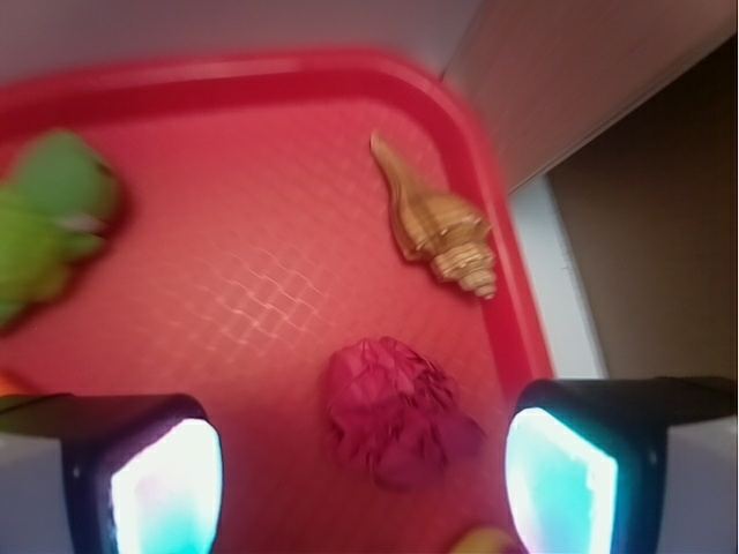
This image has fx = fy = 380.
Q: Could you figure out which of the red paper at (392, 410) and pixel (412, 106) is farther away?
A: pixel (412, 106)
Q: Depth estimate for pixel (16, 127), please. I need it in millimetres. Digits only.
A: 140
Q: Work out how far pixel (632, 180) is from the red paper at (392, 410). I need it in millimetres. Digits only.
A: 133
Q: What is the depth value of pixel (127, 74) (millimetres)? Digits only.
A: 144
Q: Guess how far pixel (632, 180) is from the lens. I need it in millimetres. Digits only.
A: 147
